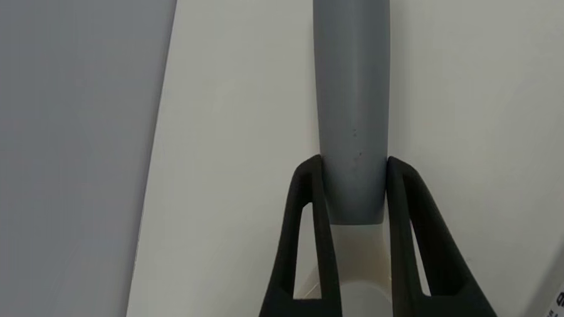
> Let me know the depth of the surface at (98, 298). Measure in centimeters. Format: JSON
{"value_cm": 22.1}
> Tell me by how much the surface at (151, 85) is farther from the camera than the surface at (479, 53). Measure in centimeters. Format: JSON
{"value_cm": 8.2}
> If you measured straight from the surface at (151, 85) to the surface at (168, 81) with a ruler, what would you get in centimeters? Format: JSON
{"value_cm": 0.8}
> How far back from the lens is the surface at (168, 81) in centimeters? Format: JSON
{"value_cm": 21.3}
